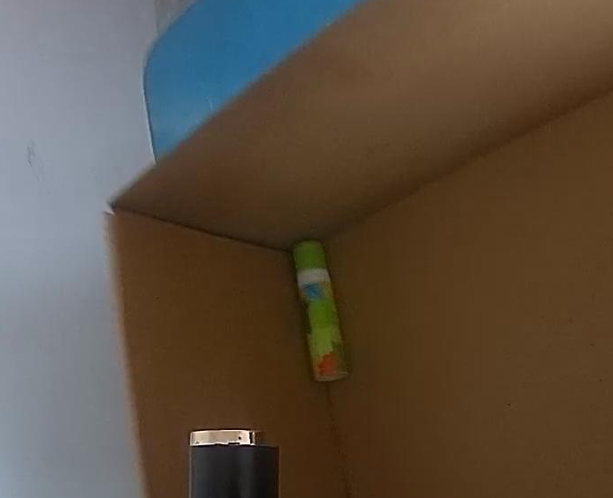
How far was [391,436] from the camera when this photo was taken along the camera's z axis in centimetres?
28.9

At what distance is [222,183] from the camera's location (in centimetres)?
25.0

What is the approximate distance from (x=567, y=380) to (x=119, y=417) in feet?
2.486

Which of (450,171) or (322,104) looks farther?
(450,171)

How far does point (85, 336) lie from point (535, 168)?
0.750 metres

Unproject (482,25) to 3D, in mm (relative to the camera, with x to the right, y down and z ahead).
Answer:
(54, -69, 192)

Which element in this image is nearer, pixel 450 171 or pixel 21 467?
pixel 450 171

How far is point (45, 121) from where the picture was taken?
3.120ft

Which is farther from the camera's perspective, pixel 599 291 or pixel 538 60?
pixel 599 291

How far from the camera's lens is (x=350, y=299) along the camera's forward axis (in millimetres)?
317

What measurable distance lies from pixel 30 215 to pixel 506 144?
76.0 centimetres

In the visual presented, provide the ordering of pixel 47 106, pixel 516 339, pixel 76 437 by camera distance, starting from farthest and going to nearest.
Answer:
pixel 47 106 → pixel 76 437 → pixel 516 339

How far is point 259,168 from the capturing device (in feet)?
0.806

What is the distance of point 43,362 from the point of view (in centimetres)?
82.2

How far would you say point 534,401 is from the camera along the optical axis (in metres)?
0.253

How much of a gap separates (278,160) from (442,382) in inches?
4.63

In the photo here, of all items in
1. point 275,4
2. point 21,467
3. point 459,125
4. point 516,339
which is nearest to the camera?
point 459,125

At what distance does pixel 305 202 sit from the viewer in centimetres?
27.4

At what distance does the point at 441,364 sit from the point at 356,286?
0.191 feet

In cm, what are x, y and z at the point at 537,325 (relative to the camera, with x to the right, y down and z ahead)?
(9.4, 2.8, 26.0)

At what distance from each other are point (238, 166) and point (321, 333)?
9.4cm

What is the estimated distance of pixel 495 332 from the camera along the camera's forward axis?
271mm

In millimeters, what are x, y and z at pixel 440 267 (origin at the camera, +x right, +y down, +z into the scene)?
(59, 7, 292)
